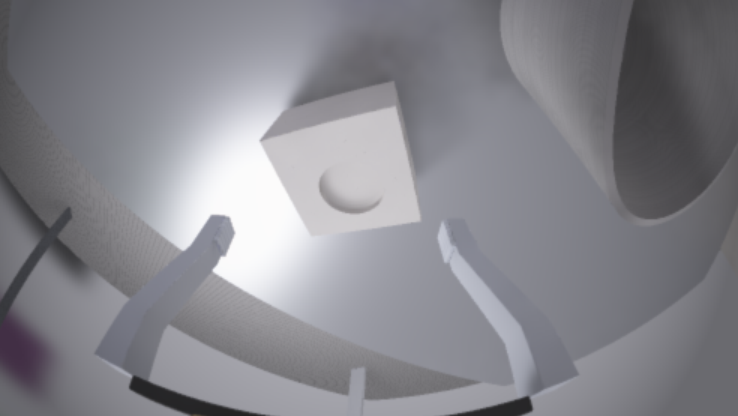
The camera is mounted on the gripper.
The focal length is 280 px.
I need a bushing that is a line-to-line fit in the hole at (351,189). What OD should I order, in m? about 0.040m
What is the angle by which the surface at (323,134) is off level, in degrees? about 0 degrees
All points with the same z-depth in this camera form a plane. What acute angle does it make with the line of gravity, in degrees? about 48 degrees
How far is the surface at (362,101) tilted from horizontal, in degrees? about 90 degrees
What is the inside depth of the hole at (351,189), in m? about 0.005m
